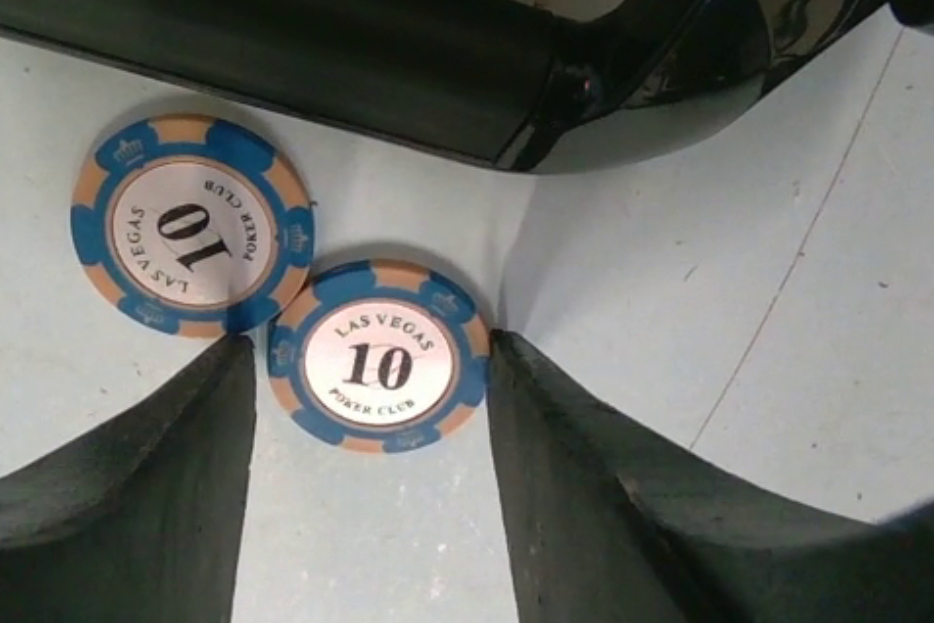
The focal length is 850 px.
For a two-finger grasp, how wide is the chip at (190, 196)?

about 4.0 cm

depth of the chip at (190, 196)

about 13.6 cm

